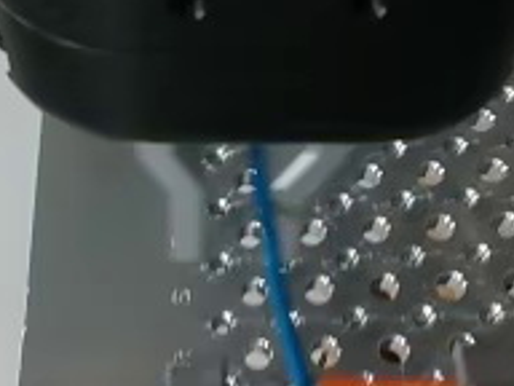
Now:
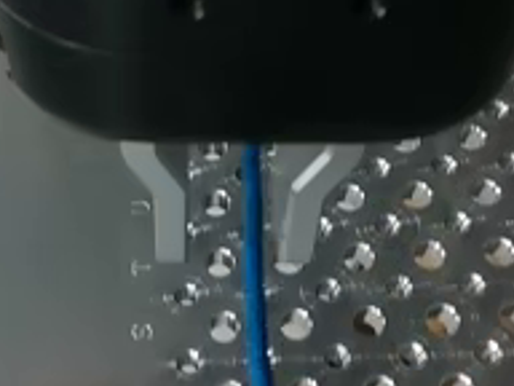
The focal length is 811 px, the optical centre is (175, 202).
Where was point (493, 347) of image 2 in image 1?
[496, 309]
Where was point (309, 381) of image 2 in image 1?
[330, 339]
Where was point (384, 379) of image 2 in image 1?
[397, 337]
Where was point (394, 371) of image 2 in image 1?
[407, 331]
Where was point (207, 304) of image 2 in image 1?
[239, 271]
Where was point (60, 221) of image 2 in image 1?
[106, 198]
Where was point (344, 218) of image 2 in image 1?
[362, 194]
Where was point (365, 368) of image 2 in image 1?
[380, 329]
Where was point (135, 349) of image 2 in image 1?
[174, 314]
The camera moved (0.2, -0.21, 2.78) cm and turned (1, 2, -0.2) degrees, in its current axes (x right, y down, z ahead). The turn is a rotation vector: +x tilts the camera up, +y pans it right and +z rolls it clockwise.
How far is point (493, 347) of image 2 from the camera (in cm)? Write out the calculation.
Same point in image 1: (496, 309)
Lens distortion: small
With the camera's turn undone = (496, 309) rotated by (-1, -2, 0.2) degrees = (464, 323)
Disparity in x = 464 - 493 = -29 px
Pixels from centre = 464 - 175 = 289 px
Depth = (focal length * move right - pixels from centre * move ahead) / disparity = (811 * 0.2 - 289 * 2.78) / (-29) = (162.2 - 803.42) / (-29) = -641.22 / (-29) = 22.1 cm
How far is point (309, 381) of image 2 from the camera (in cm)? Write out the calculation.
Same point in image 1: (330, 339)
Lens distortion: small
With the camera's turn undone = (330, 339) rotated by (-1, -2, 0.2) degrees = (301, 353)
Disparity in y = 353 - 381 = -28 px
Pixels from centre = 353 - 202 = 151 px
Depth = (focal length * move down - pixels from centre * move ahead) / disparity = (811 * (-0.21) - 151 * 2.78) / (-28) = (-170.31 - 419.78) / (-28) = -590.09 / (-28) = 21.1 cm
